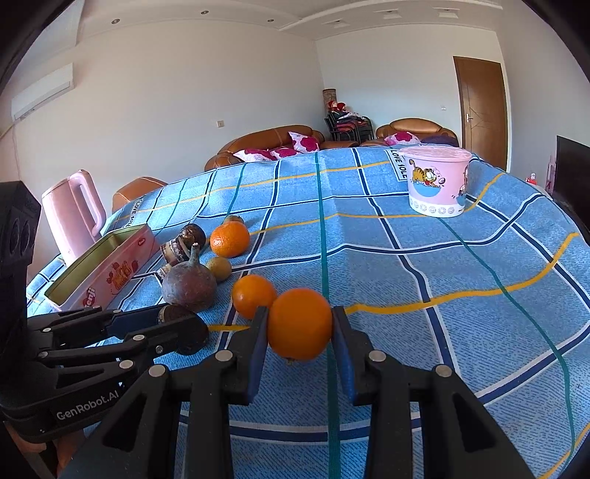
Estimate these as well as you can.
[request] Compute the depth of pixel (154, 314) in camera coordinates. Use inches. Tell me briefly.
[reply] From where the picture was taken, pixel (154, 314) is about 5.4 inches away.
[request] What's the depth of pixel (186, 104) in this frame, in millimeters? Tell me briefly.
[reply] The camera is separated from pixel (186, 104) by 1992 millimeters.
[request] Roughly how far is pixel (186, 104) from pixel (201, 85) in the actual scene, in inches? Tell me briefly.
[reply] The 3D distance between pixel (186, 104) and pixel (201, 85) comes to 13.6 inches.
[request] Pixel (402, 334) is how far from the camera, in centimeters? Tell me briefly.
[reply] Measured from the camera, pixel (402, 334) is 12.8 centimeters away.
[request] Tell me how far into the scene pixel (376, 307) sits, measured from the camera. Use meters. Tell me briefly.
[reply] The distance from the camera to pixel (376, 307) is 0.148 meters.
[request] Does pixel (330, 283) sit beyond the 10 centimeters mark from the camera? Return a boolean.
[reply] True
